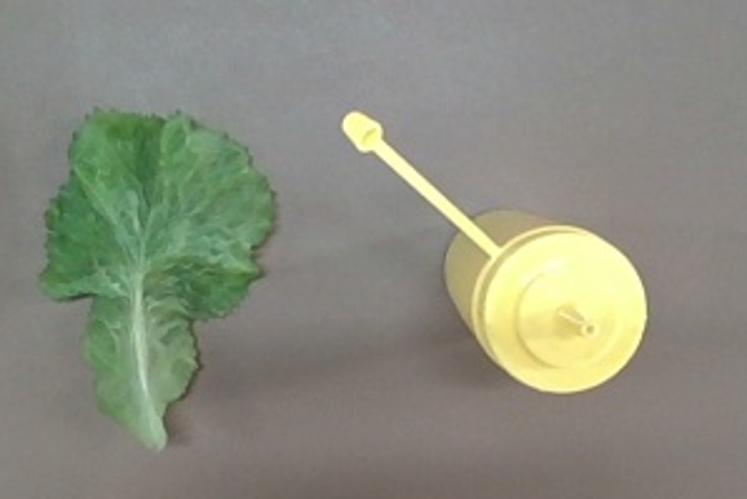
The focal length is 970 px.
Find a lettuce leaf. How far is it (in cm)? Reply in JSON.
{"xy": [161, 216], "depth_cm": 50.6}
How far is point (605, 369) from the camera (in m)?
0.36
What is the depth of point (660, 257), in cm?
52.1
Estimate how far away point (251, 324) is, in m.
0.53
